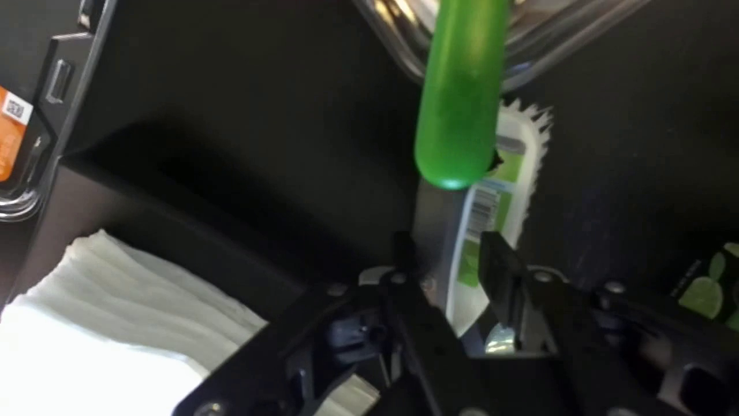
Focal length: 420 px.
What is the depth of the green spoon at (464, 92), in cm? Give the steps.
True size ≈ 2.0 cm
Edges: (423, 88), (499, 97)
Size in pixels = √((499 - 423)² + (97 - 88)²) = 77 px
Distance = focal length × true size / size in pixels = 420 × 2.0 / 77 = 10.9 cm
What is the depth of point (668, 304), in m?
0.112
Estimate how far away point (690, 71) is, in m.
0.183
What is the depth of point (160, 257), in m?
0.191
